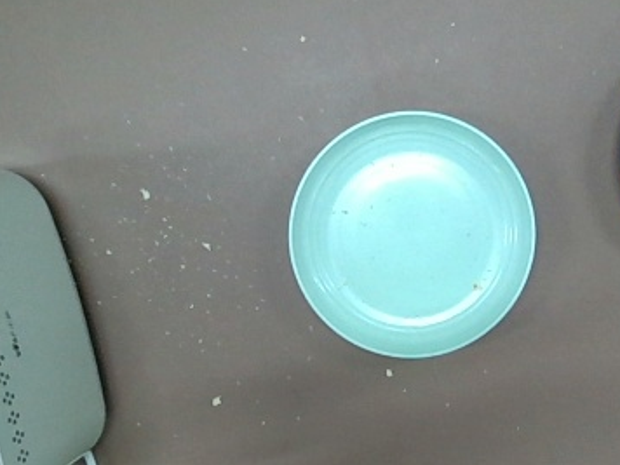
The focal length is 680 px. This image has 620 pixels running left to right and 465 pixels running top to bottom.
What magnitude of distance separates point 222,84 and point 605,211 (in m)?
0.331

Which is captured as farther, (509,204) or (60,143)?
(60,143)

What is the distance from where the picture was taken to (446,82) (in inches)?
21.59

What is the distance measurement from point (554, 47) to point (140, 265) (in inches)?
15.15

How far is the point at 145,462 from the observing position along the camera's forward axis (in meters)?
0.597

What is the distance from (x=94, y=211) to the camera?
588mm

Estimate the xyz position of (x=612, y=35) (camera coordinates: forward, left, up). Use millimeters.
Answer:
(531, -243, 159)

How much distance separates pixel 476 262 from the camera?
1.796 ft

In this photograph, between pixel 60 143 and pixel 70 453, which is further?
pixel 60 143

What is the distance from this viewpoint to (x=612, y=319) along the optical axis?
0.541 metres

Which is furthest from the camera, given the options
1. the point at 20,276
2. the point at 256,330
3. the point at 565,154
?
the point at 256,330

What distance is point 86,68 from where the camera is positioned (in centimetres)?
58.2

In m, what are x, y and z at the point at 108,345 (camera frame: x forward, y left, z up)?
(0.594, 0.170, -0.098)

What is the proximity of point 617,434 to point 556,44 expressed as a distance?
1.095 ft

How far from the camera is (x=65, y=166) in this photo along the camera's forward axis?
589 mm

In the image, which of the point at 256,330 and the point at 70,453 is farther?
the point at 256,330

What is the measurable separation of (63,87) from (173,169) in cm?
10.9

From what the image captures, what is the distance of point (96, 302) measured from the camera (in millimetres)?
592

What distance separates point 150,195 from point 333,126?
16.2 cm

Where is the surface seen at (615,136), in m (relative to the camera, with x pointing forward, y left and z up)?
(0.534, -0.250, 0.079)

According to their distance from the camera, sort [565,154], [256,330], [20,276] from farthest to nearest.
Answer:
[256,330] > [565,154] > [20,276]

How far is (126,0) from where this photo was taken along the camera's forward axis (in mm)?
575

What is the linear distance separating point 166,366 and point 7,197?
0.182 meters
